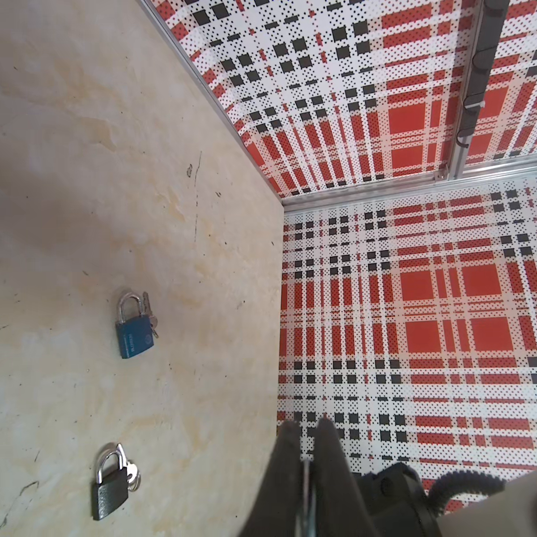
Tell me: right or left, which direction moves the gripper away from the blue padlock at (134, 330)? Answer: Right
To reach the black padlock at (110, 493) in this image, which way should the blue padlock at (134, 330) go vertically? Answer: Down
In terms of horizontal position, is the gripper to the right of the black padlock at (110, 493)? Answer yes or no. Answer: Yes
